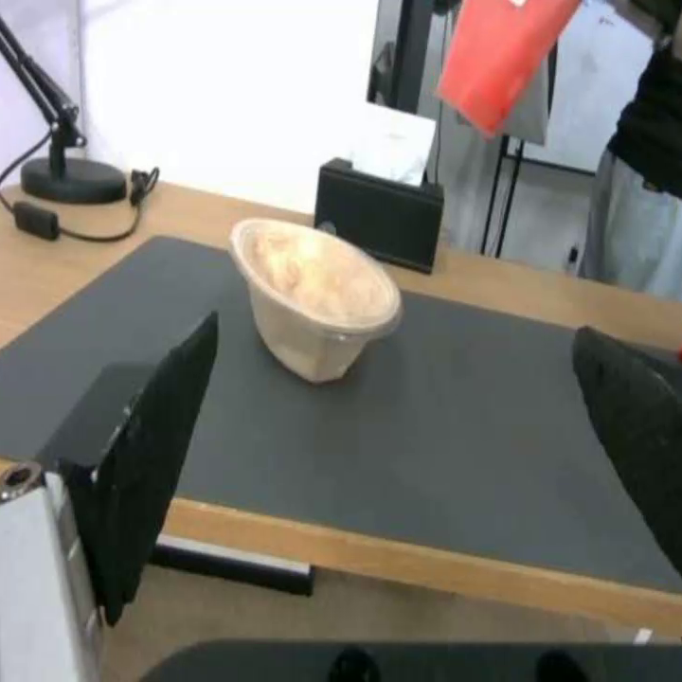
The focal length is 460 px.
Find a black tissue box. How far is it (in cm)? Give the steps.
Position in the image: (385, 216)
Opposite edges: (316, 197), (439, 231)
Size in the image = √((439 − 316)² + (231 − 197)²) = 128 px
Real size ≈ 19.7 cm
Depth = focal length × real size / size in the image = 460 × 19.7 / 128 = 70.8 cm
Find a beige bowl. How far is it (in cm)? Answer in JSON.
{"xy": [316, 323], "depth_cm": 35.9}
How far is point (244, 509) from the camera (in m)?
0.295
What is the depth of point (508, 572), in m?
0.310
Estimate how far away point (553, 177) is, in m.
3.250
